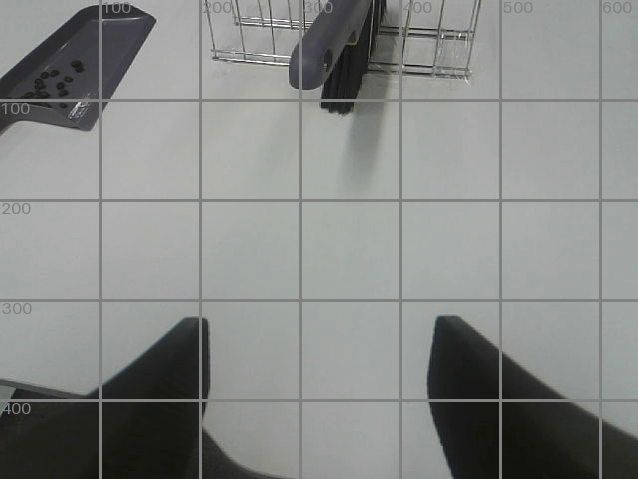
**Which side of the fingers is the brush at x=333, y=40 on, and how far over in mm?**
16 right

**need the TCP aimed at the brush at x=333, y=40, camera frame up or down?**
up

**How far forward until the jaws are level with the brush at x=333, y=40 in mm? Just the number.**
286

